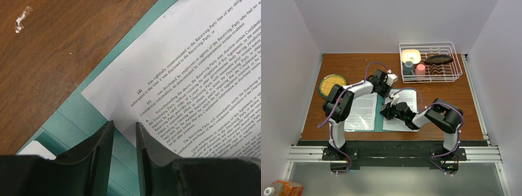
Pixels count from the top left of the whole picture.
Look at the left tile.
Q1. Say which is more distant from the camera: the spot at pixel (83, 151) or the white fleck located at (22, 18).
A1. white fleck located at (22, 18)

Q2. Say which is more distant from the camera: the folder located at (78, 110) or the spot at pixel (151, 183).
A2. folder located at (78, 110)

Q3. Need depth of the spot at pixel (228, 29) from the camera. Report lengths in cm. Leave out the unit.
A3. 13.6

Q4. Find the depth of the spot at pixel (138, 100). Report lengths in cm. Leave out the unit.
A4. 14.6

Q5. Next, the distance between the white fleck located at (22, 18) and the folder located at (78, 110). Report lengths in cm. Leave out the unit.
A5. 8.6

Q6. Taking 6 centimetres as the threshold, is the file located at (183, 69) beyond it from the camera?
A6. yes

